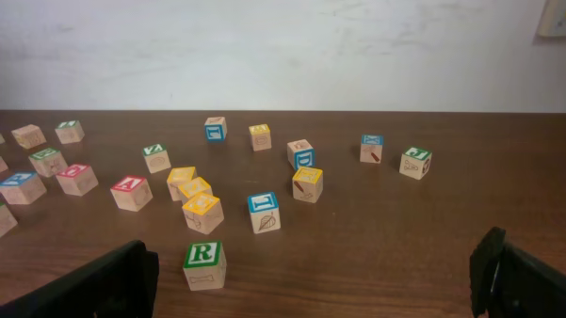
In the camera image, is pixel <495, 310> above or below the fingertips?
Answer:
Below.
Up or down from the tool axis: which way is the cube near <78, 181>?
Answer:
Down.
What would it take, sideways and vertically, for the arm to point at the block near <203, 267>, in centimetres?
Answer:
8.4 cm left, 13.5 cm down.
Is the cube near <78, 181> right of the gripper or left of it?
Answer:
Left.
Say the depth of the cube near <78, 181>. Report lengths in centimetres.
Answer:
40.4 cm.
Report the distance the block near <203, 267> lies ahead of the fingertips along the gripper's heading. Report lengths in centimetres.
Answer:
12.7 cm.
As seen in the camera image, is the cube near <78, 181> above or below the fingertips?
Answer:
Above.
